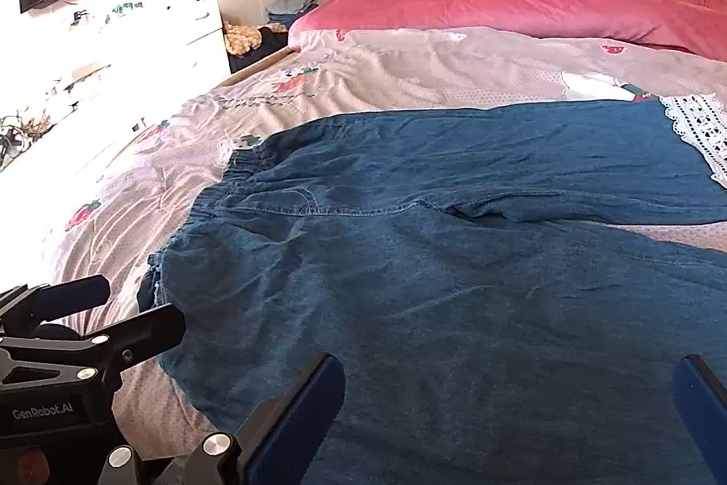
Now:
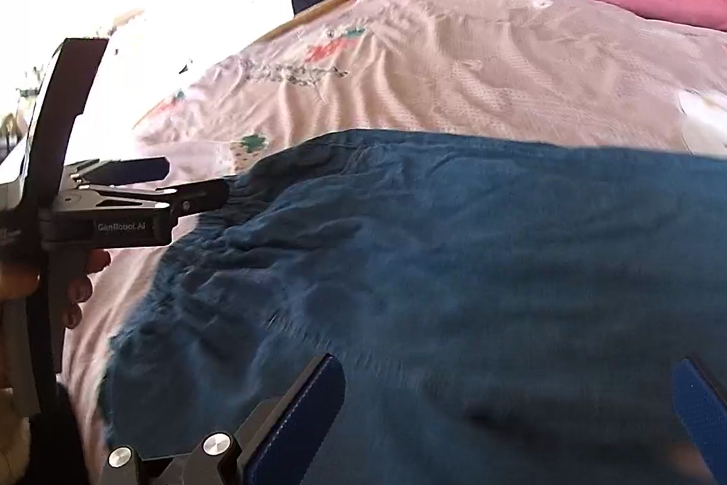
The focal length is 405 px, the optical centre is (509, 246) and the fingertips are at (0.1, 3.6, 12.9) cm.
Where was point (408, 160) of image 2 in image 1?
[381, 126]
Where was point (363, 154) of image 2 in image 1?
[347, 129]
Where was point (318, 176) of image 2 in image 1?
[316, 143]
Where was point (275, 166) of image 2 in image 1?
[281, 140]
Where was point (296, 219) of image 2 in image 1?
[307, 161]
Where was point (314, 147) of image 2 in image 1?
[309, 128]
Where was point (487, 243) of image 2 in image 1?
[444, 156]
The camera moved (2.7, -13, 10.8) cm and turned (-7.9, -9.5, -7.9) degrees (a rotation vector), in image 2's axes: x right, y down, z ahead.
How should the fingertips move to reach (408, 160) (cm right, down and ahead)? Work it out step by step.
Match in image 1: (381, 126)
Lens distortion: too large to triangulate
Depth ≈ 28.1 cm
Right of the camera ≈ -7.2 cm
Down from the camera ≈ -6.2 cm
From the fingertips = (right, down, depth) - fingertips = (-7.2, -6.2, 28.1) - (0.1, 3.6, 12.9) = (-7.3, -9.8, 15.2) cm
Between the fingers? no
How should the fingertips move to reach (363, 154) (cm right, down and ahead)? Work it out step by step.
Match in image 1: (347, 129)
Lens distortion: too large to triangulate
Depth ≈ 28.9 cm
Right of the camera ≈ -11.1 cm
Down from the camera ≈ -7.0 cm
From the fingertips = (right, down, depth) - fingertips = (-11.1, -7.0, 28.9) - (0.1, 3.6, 12.9) = (-11.2, -10.6, 16.0) cm
Between the fingers? no
